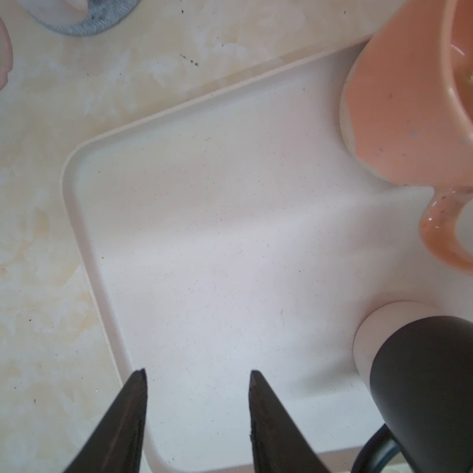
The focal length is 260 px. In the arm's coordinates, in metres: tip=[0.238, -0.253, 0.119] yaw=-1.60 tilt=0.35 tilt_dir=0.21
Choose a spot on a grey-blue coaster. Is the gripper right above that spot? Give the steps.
Grey-blue coaster: pixel (101, 20)
Spot straight below the gripper: (210, 285)
Gap right in the picture: about -0.074 m
Gap up in the picture: about 0.174 m
Picture right, in the arm's axes = (cos(yaw), sin(yaw)) = (cos(-1.60), sin(-1.60)) = (-0.029, -1.000)
Picture up, in the arm's axes = (-sin(yaw), cos(yaw)) = (1.000, -0.029)
Move = gap right * picture right + gap up * picture up = -0.074 * (-0.029, -1.000) + 0.174 * (1.000, -0.029) = (0.176, 0.069) m
New position = tip + move = (0.238, -0.253) + (0.176, 0.069) = (0.414, -0.184) m
Length of the move = sqrt(0.176^2 + 0.069^2) = 0.189 m
Lined up (within 0.02 m)? 0.189 >= 0.02, so no
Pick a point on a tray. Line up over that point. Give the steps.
Tray: pixel (245, 240)
Spot straight below the gripper: (210, 285)
Gap right in the picture: about 0.025 m
Gap up in the picture: about 0.032 m
Picture right, in the arm's axes = (cos(yaw), sin(yaw)) = (cos(-1.60), sin(-1.60)) = (-0.029, -1.000)
Picture up, in the arm's axes = (-sin(yaw), cos(yaw)) = (1.000, -0.029)
Move = gap right * picture right + gap up * picture up = 0.025 * (-0.029, -1.000) + 0.032 * (1.000, -0.029) = (0.031, -0.026) m
New position = tip + move = (0.238, -0.253) + (0.031, -0.026) = (0.269, -0.279) m
Length of the move = sqrt(0.031^2 + (-0.026)^2) = 0.040 m
Lined up to begin with (within 0.02 m)? 0.040 >= 0.02, so no
